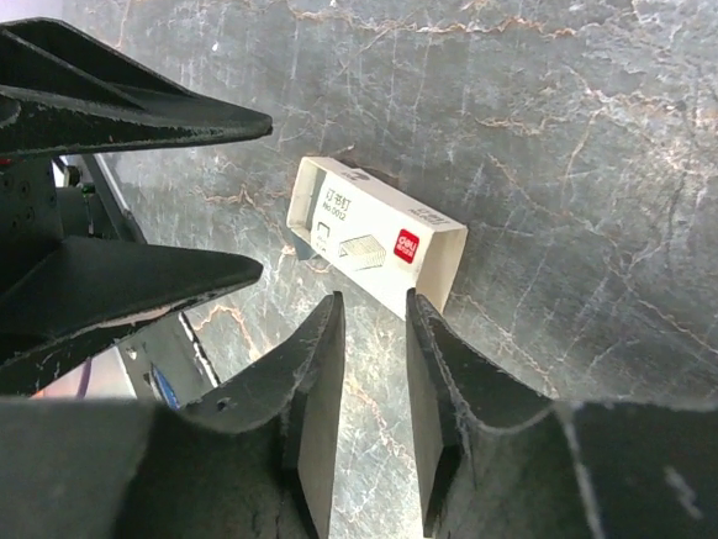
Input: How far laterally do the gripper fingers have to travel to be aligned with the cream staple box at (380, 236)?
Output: right 0.2 cm
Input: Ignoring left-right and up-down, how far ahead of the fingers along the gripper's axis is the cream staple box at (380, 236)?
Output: 2.5 cm
